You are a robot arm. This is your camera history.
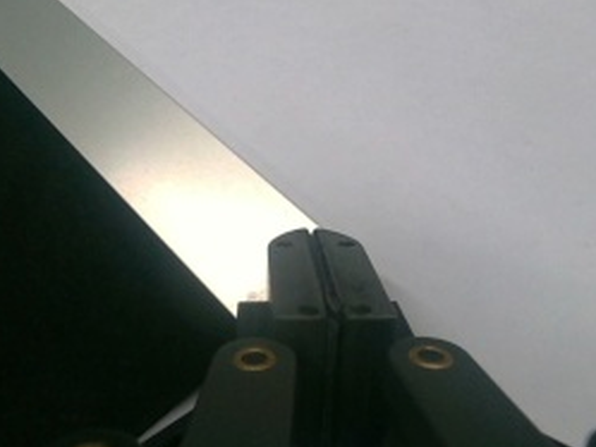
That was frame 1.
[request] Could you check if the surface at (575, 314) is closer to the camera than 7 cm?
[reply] nope
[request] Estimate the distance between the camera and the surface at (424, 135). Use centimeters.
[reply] 14.4 cm.
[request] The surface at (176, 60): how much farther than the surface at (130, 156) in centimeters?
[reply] 3.7 cm.
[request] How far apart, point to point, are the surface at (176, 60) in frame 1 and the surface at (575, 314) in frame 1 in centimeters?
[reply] That's roughly 12.6 cm.
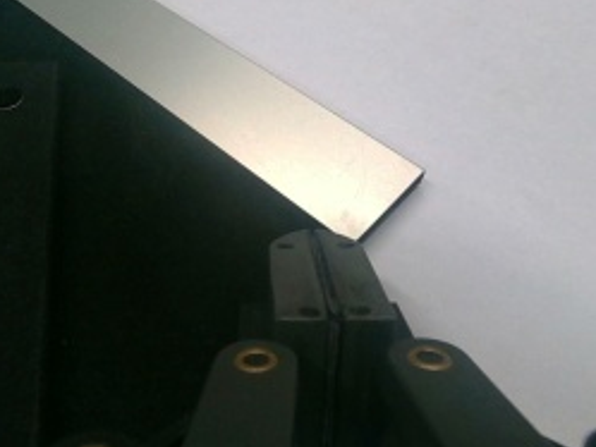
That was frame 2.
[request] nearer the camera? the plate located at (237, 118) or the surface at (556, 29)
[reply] Should be the plate located at (237, 118).
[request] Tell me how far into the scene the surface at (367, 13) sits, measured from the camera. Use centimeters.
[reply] I'd estimate 16.8 cm.
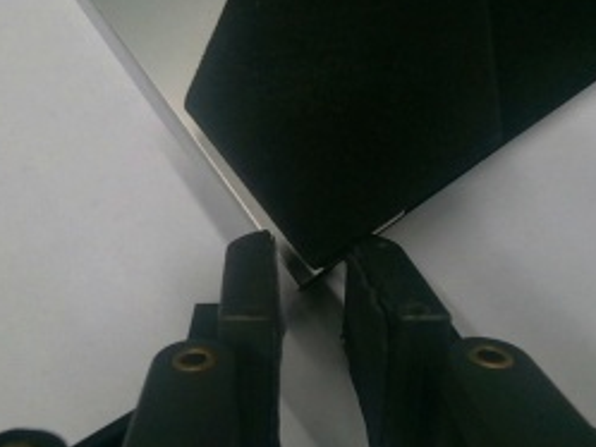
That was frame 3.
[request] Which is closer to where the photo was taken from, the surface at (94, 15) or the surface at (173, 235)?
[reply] That would be the surface at (173, 235).
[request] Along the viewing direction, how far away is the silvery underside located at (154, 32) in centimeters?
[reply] I'd estimate 13.9 cm.
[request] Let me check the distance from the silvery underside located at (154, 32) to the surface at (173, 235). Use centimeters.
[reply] Approximately 5.8 cm.
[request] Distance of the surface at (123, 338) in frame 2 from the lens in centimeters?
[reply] Somewhere near 8.9 cm.
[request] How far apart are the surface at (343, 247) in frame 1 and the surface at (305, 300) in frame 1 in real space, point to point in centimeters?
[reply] Close to 1.8 cm.
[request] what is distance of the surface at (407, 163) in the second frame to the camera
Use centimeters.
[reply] Estimated at 13.5 cm.
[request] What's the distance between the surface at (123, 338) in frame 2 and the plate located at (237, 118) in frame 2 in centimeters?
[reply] I'd say 6.5 cm.
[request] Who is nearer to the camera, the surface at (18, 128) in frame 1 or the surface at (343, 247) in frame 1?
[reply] The surface at (343, 247) in frame 1 is closest.
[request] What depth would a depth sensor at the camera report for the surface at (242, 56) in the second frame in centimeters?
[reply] About 15.5 cm from the camera.
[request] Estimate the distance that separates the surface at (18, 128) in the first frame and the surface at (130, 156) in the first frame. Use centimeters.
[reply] They're about 3.2 cm apart.
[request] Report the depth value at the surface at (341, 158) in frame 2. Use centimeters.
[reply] Looks like 13.5 cm.
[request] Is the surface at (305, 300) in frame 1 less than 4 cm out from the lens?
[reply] nope
